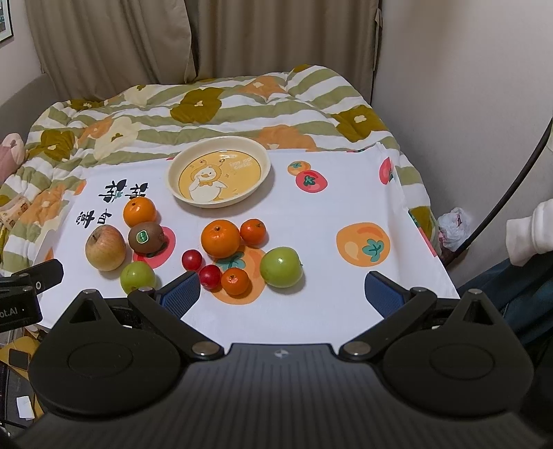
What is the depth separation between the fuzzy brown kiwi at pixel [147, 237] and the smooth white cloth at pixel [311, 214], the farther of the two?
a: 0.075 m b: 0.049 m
a
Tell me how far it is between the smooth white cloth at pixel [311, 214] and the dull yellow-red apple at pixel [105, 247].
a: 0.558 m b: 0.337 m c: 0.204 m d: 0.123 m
b
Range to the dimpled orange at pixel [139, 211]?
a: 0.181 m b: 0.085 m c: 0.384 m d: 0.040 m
c
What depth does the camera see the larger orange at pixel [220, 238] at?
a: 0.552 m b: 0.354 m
b
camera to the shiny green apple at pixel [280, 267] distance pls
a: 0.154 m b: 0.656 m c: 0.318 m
c
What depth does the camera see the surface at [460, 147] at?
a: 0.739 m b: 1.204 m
a
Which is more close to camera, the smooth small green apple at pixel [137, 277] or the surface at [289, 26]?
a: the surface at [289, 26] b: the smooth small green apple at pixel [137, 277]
b
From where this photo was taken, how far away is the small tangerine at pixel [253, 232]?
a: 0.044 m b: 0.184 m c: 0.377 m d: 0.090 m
c
